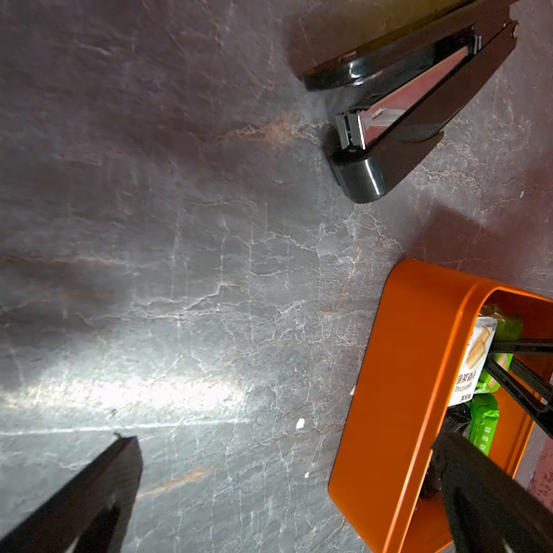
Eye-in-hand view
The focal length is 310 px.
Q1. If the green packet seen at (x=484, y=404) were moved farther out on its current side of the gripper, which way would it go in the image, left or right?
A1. Right.

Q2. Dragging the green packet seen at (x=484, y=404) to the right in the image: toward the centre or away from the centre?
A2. Away from the centre.

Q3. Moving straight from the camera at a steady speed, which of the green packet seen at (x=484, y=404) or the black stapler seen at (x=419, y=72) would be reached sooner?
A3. The black stapler.

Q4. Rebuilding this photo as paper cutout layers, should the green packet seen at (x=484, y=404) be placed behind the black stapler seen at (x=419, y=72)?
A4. Yes.

